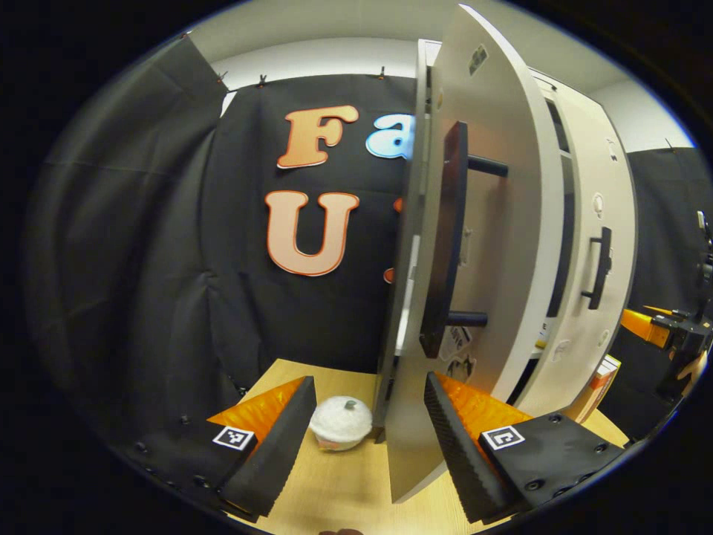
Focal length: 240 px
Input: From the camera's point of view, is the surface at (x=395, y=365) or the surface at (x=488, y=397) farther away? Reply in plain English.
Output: Given the surface at (x=488, y=397) and the surface at (x=395, y=365), the farther one from the lens is the surface at (x=395, y=365).
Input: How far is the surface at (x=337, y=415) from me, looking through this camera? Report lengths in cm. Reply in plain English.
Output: The surface at (x=337, y=415) appears at a camera distance of 38.3 centimetres.
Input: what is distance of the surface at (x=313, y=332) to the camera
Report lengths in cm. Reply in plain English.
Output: In camera coordinates, the surface at (x=313, y=332) has a depth of 82.5 centimetres.
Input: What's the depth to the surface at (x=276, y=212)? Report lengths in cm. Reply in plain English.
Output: The picture puts the surface at (x=276, y=212) at a depth of 76.5 centimetres.
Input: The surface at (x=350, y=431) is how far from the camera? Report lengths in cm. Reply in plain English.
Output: From the viewpoint of this photo, the surface at (x=350, y=431) is 36.6 centimetres away.
